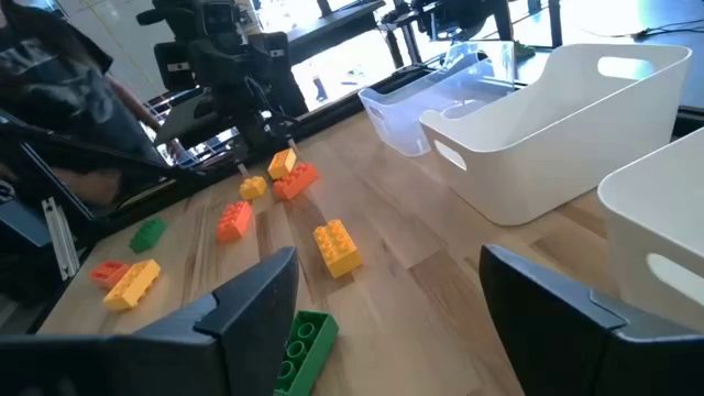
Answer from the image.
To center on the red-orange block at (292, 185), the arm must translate left.
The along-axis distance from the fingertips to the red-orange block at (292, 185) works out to 401 millimeters.
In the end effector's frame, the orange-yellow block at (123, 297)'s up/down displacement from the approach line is 202 millimeters down.
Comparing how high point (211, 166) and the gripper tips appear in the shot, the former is higher.
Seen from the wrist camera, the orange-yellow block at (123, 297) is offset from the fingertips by 290 millimeters to the left.
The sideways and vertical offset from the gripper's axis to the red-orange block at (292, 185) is 110 millimeters to the left and 110 millimeters down.
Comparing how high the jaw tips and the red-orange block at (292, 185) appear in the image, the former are lower.
